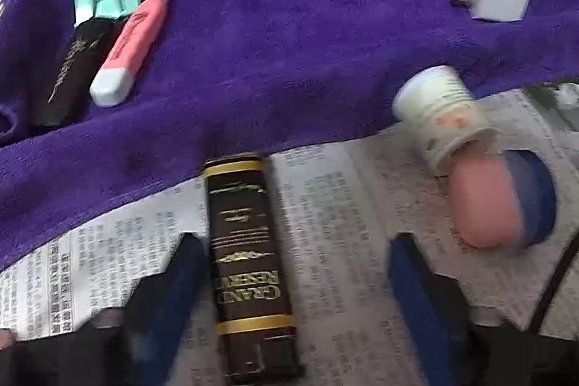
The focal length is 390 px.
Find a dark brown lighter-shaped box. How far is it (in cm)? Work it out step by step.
Pixel: (248, 273)
Edges: (211, 277), (283, 264)
Span in the image = √((283 - 211)² + (277 - 264)²) = 73 px
True span ≈ 2.2 cm
Depth = focal length × true span / span in the image = 390 × 2.2 / 73 = 11.8 cm
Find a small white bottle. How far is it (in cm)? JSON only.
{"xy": [442, 114], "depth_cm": 12.8}
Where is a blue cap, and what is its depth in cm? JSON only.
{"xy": [539, 199], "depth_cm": 11.3}
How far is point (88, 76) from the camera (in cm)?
16.3
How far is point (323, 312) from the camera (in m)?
0.111
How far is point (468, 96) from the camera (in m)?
0.132
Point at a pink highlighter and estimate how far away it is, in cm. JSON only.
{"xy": [127, 47], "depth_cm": 16.9}
